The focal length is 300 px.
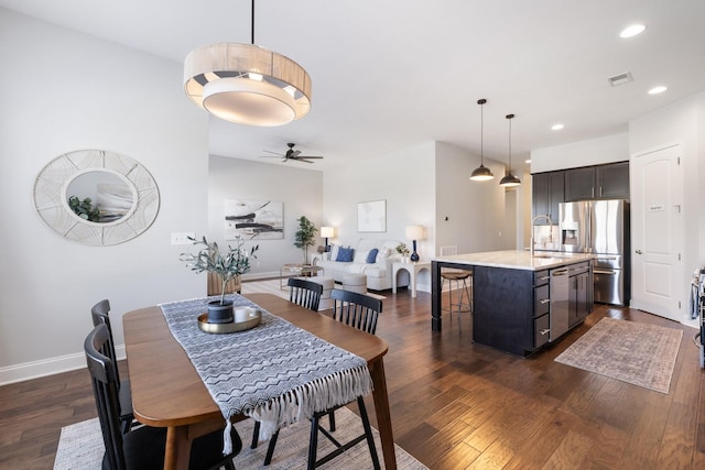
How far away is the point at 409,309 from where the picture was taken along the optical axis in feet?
15.6

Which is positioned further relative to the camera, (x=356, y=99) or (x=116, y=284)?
(x=356, y=99)

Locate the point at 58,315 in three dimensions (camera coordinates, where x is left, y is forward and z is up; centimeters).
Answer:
(260, 266, -71)

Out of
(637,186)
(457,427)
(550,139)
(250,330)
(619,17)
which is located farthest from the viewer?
(550,139)

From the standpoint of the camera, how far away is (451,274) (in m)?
4.31

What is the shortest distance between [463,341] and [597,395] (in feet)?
4.18

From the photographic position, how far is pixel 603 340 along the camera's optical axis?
3375 millimetres

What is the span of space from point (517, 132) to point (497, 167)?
2327 millimetres

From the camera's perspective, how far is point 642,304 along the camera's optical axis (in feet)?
15.1

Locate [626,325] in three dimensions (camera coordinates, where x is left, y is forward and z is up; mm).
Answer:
(-3574, 3926, -1179)

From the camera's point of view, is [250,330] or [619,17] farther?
[619,17]

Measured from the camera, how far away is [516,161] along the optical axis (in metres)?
7.40

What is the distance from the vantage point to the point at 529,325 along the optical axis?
291cm

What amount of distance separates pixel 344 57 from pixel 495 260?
274cm

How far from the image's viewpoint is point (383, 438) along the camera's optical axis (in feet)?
4.76

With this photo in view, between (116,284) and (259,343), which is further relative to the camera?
(116,284)

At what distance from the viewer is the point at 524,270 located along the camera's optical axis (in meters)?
2.94

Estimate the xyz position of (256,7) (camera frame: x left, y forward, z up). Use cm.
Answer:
(76, 238, 180)

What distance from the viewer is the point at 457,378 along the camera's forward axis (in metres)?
2.59

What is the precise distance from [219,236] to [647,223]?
816 cm

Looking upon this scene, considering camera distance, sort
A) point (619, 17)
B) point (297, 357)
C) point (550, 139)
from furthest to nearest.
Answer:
point (550, 139), point (619, 17), point (297, 357)

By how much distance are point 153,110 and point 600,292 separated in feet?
22.8

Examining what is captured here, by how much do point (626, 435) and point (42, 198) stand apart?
468 centimetres
